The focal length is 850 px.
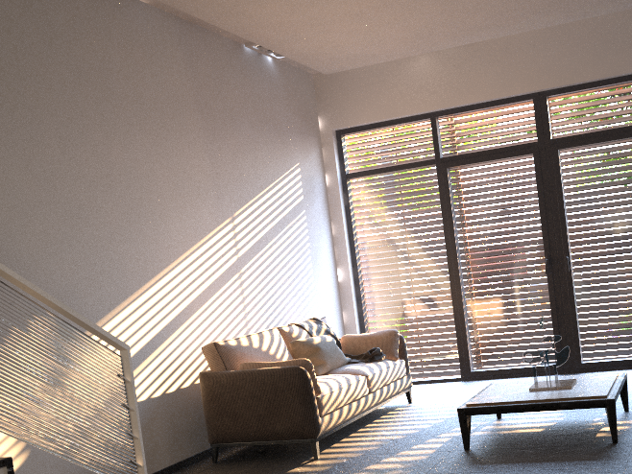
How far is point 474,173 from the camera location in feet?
29.7

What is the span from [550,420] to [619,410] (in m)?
0.55

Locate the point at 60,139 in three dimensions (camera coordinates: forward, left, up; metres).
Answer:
(5.69, 1.64, 0.62)

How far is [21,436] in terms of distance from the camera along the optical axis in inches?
146

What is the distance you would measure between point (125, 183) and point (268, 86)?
2730mm

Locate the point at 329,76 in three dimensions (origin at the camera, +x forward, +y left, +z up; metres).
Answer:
(9.56, -0.16, 1.75)

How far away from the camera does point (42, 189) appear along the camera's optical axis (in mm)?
5473

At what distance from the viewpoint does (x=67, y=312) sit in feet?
13.4

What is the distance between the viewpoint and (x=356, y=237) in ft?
31.5

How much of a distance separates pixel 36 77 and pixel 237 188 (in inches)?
96.4

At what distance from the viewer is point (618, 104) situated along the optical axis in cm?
846

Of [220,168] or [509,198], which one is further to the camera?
[509,198]

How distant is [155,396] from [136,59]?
2508 mm

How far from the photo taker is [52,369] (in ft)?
12.9

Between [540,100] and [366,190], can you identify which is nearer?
[540,100]

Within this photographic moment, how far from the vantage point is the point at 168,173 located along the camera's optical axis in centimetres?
677

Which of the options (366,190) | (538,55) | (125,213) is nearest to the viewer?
(125,213)

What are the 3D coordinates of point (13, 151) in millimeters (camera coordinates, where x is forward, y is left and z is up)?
(5307, 1796, 503)

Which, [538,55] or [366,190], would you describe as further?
[366,190]

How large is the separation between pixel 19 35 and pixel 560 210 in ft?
17.7

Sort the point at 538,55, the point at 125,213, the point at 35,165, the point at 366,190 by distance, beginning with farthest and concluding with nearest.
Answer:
the point at 366,190 > the point at 538,55 > the point at 125,213 > the point at 35,165

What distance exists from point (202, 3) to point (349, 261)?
3726mm

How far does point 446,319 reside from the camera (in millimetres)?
9191
